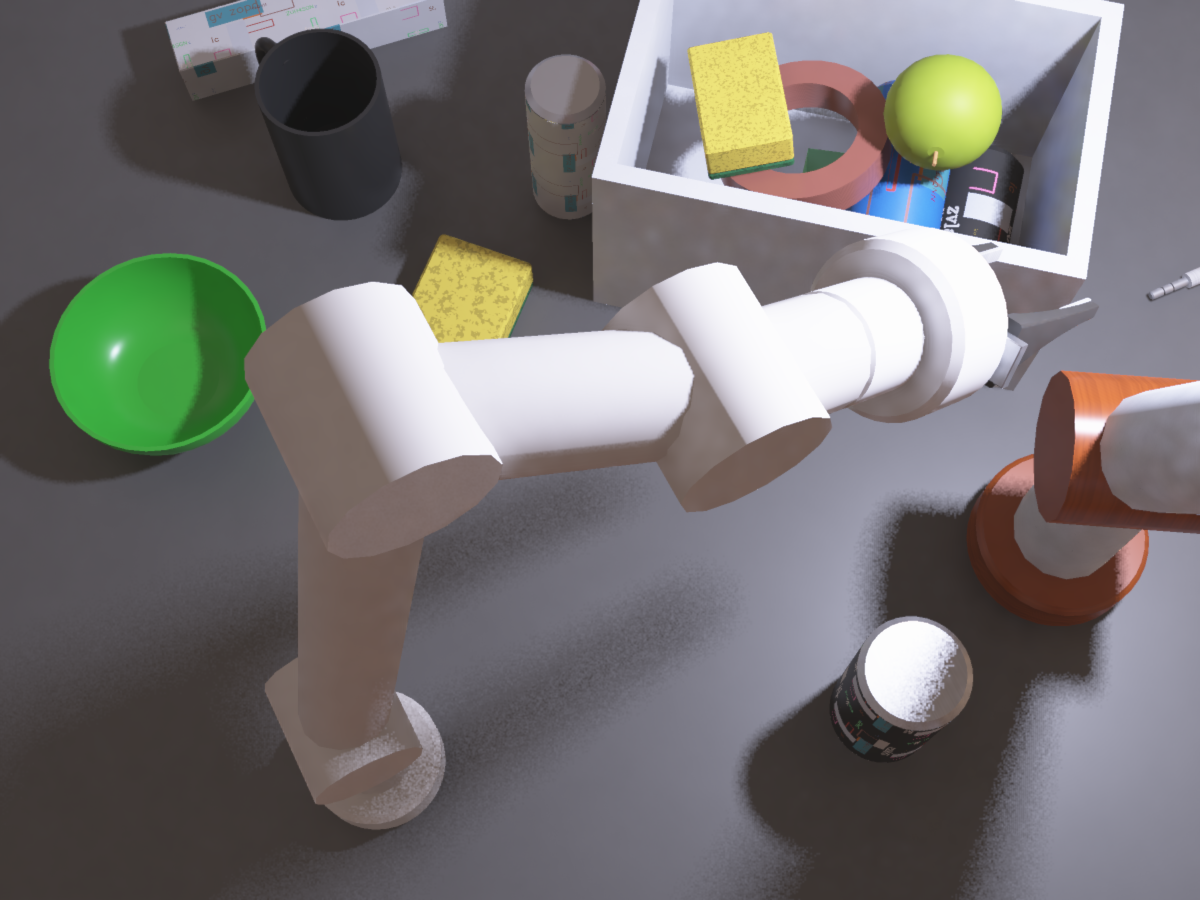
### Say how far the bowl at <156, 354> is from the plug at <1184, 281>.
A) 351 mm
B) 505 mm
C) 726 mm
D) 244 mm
C

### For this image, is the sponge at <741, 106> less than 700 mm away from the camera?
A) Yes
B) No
B

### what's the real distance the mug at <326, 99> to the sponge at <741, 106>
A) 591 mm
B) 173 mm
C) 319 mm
C

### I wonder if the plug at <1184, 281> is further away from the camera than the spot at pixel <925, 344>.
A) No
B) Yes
B

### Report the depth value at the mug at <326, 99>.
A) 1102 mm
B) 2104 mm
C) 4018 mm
A

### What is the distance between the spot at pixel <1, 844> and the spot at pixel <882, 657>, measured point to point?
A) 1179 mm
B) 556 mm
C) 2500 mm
B

